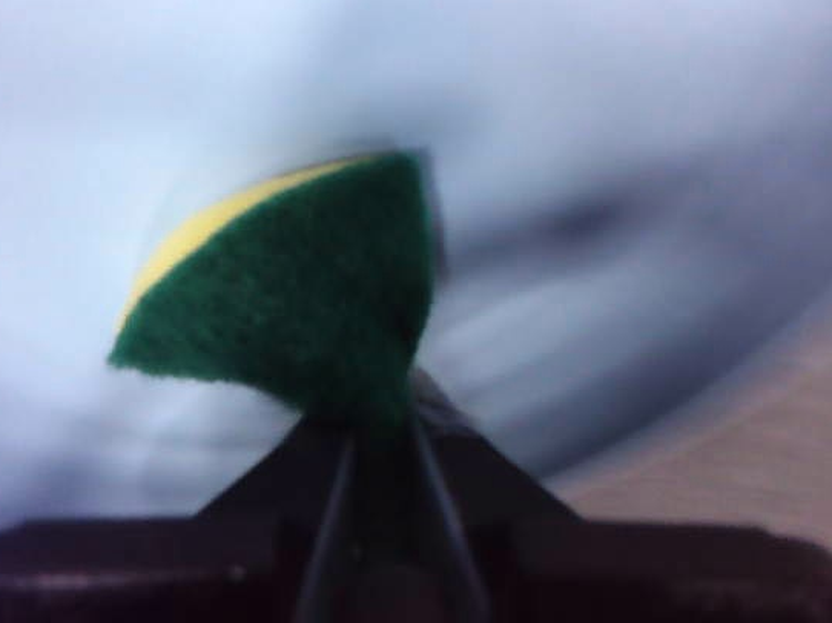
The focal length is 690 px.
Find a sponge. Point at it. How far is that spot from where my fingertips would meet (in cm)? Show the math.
Where the fingertips would meet: at (381, 386), depth ~ 13.4 cm
Sponge: at (289, 292), depth ~ 13.8 cm
Ahead = object depth - fingertip depth = 13.8 - 13.4 = 0.4 cm
Right of the fingertips ~ -1.8 cm
Down from the fingertips ~ -1.8 cm
Distance = sqrt(ahead**2 + right**2 + down**2) = sqrt(0.4**2 + (-1.8)**2 + (-1.8)**2) = 2.6 cm
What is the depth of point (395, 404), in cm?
11.6
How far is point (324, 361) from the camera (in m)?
0.130
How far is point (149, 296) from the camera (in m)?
0.152
